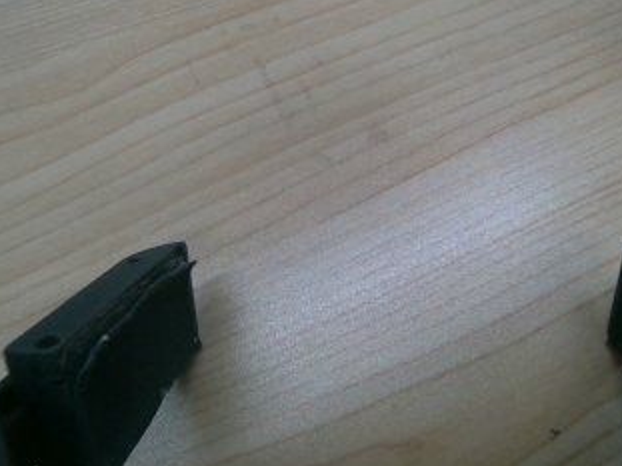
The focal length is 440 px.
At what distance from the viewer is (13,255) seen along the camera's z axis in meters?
0.119

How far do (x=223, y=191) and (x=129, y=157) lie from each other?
29mm

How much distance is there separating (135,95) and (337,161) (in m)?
0.064

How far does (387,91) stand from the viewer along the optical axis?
126mm

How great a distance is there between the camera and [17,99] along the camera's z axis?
13.7cm

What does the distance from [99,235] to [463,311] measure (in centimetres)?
9.5

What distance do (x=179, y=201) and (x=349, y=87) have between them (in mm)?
58

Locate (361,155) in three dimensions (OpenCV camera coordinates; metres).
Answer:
(0.014, -0.022, 0.120)

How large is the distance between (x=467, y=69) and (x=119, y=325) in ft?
0.377

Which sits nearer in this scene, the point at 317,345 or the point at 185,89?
the point at 317,345

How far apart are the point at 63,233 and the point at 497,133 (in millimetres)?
120

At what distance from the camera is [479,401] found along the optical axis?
0.094m

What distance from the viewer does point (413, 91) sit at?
125 millimetres

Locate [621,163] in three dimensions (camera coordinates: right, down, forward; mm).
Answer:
(86, -19, 112)

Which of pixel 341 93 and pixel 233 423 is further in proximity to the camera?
pixel 341 93

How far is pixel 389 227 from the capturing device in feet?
0.365

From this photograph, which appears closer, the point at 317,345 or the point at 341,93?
the point at 317,345

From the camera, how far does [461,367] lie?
0.097 metres

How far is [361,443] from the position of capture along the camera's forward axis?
9.3cm

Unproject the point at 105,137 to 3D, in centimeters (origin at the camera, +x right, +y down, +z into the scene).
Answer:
(-5.8, -2.7, 12.9)

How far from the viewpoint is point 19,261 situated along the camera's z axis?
0.118 metres
